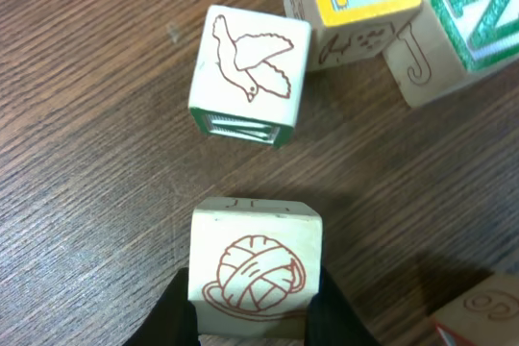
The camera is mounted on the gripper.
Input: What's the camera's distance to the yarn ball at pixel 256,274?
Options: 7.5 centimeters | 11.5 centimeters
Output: 7.5 centimeters
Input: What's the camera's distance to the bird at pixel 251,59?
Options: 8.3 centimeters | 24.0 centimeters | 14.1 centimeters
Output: 8.3 centimeters
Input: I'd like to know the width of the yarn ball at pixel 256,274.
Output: 2.0 centimeters
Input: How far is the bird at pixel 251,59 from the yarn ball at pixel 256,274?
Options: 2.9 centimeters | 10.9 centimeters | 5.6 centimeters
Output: 5.6 centimeters
